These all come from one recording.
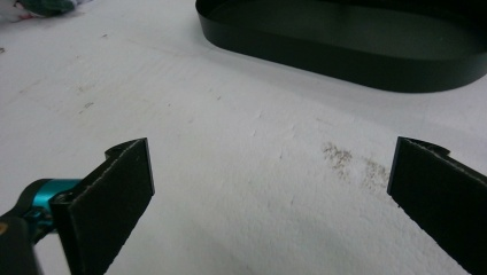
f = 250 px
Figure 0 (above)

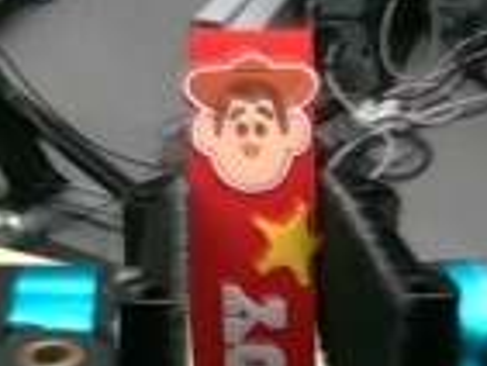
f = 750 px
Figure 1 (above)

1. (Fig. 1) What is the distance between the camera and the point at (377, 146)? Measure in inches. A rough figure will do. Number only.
56
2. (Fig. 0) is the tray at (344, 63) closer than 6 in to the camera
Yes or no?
no
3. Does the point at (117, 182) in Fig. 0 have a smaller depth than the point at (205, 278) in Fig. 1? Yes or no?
yes
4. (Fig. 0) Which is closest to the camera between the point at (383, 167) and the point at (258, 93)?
point at (383, 167)
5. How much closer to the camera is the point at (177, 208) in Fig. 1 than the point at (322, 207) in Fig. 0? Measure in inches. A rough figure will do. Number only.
2
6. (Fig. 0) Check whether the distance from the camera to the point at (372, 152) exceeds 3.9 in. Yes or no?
yes
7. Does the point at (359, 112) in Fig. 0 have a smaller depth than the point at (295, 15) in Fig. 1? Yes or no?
yes
